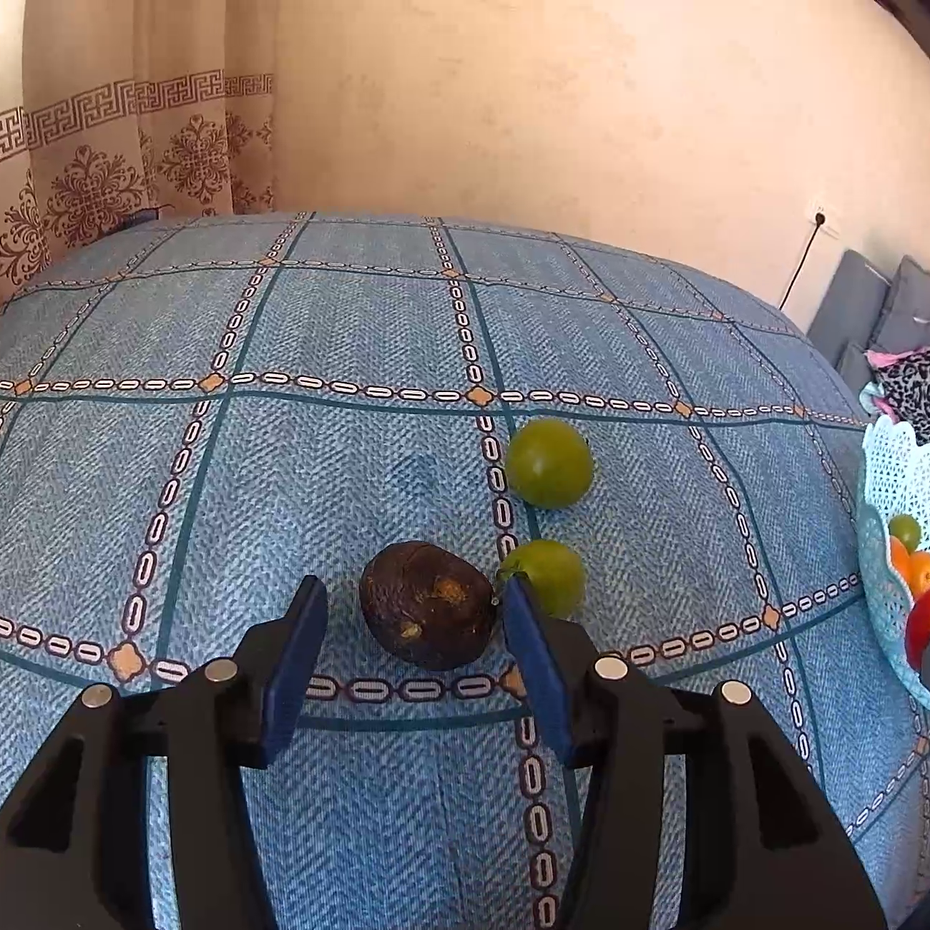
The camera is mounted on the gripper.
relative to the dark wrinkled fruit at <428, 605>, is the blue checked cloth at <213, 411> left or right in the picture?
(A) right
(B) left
(B)

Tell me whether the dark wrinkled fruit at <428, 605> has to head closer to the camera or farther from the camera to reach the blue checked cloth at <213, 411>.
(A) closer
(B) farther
(B)

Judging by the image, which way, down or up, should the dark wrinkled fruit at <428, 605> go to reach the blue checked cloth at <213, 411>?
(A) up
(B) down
(A)

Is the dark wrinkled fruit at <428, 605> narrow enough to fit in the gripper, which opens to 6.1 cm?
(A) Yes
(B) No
(A)

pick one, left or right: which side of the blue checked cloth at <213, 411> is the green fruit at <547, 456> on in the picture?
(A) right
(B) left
(A)

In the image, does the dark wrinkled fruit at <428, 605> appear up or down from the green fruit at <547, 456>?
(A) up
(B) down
(B)

